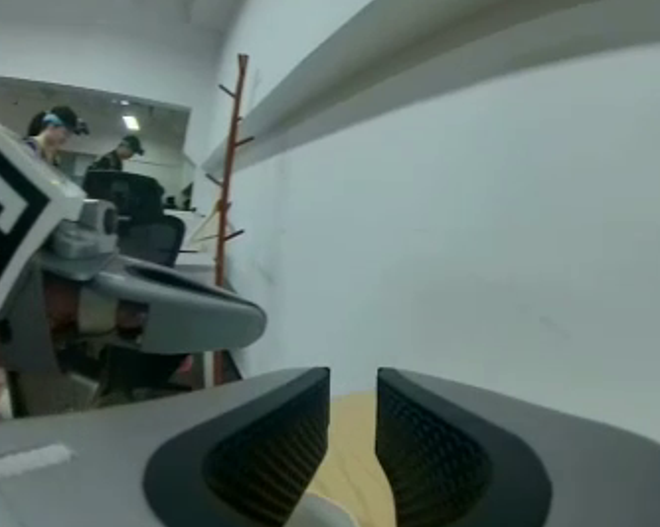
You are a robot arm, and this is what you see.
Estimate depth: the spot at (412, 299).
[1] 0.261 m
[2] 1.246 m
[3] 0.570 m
3

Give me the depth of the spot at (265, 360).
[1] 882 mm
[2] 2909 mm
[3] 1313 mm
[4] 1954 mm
3

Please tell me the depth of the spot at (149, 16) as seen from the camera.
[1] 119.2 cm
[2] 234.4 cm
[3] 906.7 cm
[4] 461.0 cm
2

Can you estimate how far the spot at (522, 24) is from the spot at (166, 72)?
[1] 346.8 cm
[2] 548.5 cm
1

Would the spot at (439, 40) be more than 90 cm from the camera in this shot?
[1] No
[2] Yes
1

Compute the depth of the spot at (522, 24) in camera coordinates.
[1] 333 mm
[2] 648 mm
1

